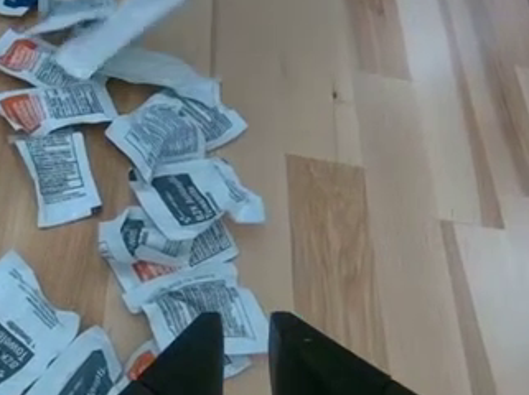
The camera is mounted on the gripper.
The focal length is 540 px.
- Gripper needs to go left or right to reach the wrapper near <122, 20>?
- left
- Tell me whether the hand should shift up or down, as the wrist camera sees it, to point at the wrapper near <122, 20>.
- up
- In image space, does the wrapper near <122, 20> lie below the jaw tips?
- no
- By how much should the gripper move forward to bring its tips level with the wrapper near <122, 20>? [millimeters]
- about 198 millimeters
